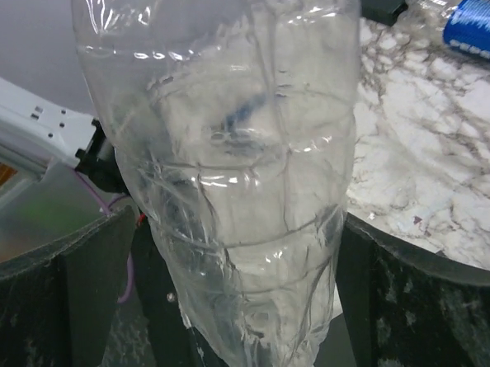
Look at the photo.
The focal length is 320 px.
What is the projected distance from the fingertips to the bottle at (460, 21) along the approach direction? 0.285 meters
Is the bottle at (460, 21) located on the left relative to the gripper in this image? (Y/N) N
